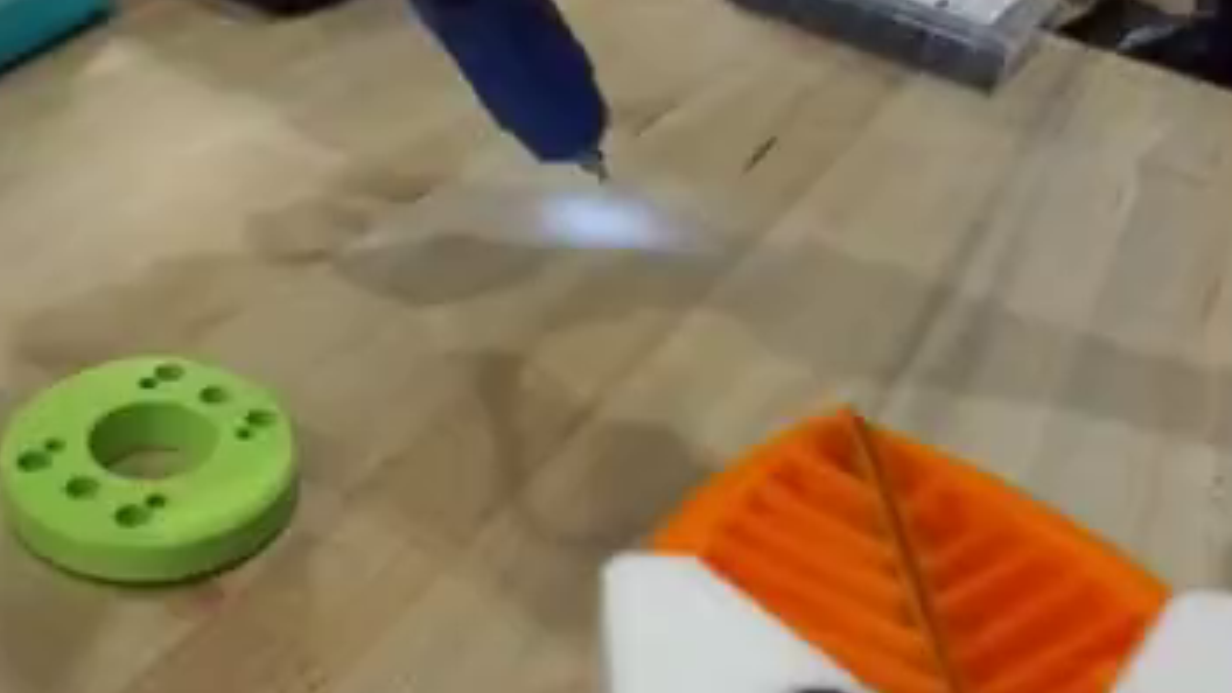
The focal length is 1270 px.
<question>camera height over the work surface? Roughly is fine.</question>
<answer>It's 282mm up.</answer>
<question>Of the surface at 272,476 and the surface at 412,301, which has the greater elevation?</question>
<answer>It's the surface at 272,476.</answer>
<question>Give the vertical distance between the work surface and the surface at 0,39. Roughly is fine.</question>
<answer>It's 15mm up.</answer>
